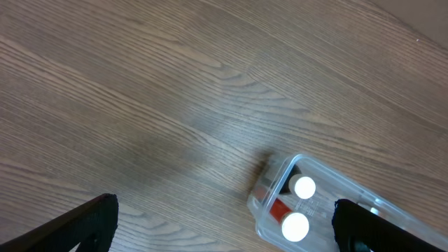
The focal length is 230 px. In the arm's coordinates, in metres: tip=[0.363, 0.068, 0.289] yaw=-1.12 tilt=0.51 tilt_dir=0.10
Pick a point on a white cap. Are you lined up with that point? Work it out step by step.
White cap: pixel (295, 223)
Spot straight below the gripper: (191, 149)
Error right in the image ≈ 0.118 m
Error up in the image ≈ -0.079 m
Image right, in the arm's axes = (cos(yaw), sin(yaw)) = (cos(-1.12), sin(-1.12)) = (0.436, -0.900)
Image up, in the arm's axes = (-sin(yaw), cos(yaw)) = (0.900, 0.436)
Move = error right × image right + error up × image up = 0.118 × (0.436, -0.900) + (-0.079) × (0.900, 0.436) = (-0.020, -0.141) m
New position = tip + move = (0.363, 0.068) + (-0.020, -0.141) = (0.343, -0.073) m
Length of the move = √((-0.020)² + (-0.141)²) = 0.142 m
Lined up (within 0.02 m)? 0.142 ≥ 0.02, so no
